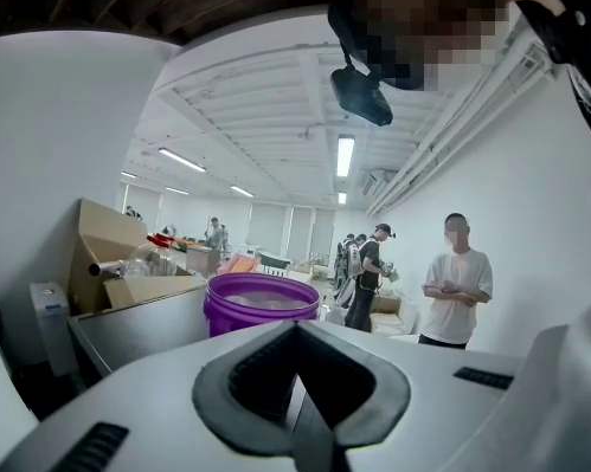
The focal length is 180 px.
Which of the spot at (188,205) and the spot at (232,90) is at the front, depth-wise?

The spot at (232,90).

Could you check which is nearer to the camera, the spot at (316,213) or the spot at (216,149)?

The spot at (216,149) is in front.

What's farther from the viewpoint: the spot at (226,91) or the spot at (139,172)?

It's the spot at (139,172).

